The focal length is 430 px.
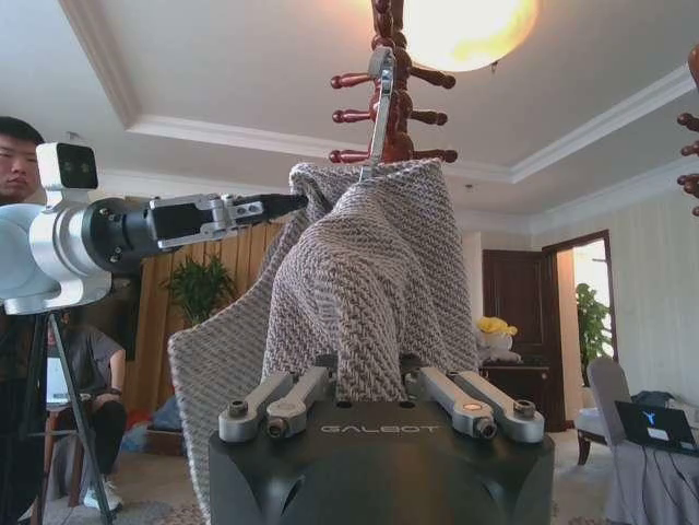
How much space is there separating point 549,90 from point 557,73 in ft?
0.597

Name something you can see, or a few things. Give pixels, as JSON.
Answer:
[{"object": "knit", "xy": [366, 296]}]

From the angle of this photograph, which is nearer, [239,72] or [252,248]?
[239,72]

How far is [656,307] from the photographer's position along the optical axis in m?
3.738

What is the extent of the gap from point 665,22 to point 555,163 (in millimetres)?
1521

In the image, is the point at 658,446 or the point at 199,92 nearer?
the point at 658,446

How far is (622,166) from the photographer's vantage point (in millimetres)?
3691

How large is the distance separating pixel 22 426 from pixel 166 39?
211.3 centimetres

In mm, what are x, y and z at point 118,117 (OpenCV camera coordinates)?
(-1648, -1079, 3090)

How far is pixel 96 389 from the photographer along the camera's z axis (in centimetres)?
263.0

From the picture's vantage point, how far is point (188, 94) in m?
3.015

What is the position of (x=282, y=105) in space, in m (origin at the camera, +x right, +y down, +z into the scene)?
(-0.456, -1.173, 3.125)

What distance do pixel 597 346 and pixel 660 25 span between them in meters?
3.497

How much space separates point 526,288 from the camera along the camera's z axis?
4.998m

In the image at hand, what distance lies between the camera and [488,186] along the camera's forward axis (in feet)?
13.997

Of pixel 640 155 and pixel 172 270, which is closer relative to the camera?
pixel 640 155

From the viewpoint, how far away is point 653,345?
373.7 cm

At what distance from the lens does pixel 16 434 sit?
1.371 meters
